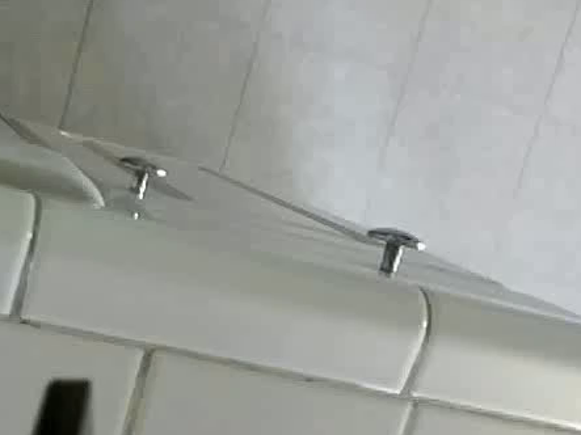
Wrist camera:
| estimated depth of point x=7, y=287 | 31.5 centimeters |
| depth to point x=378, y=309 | 37.9 centimeters |
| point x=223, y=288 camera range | 34.8 centimeters |
